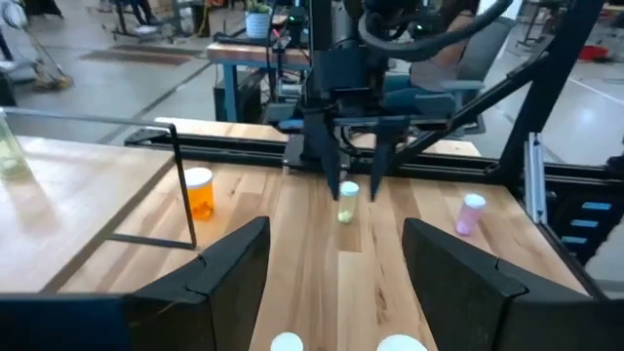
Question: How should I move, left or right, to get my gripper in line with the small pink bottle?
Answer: Looks like right.

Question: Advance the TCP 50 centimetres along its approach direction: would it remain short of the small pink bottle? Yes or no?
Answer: No

